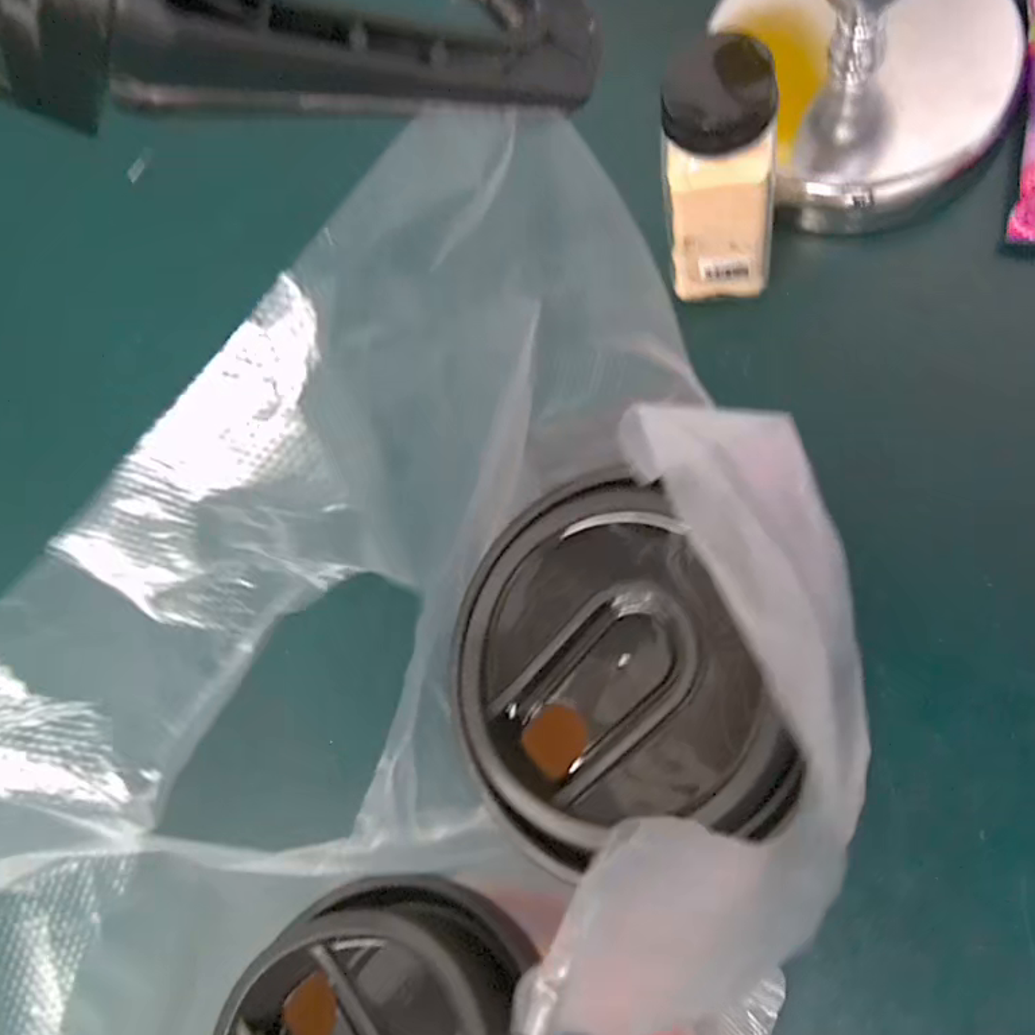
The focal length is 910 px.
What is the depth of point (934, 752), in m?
0.358
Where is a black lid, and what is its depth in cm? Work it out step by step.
Location: (720, 85)
Edges: (661, 94), (778, 94)
Apparent span = 778 - 661 = 117 px
Actual span ≈ 4.2 cm
Distance = focal length · actual span / apparent span = 910 · 4.2 / 117 = 32.7 cm
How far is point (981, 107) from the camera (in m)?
0.401
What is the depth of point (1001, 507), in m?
0.378
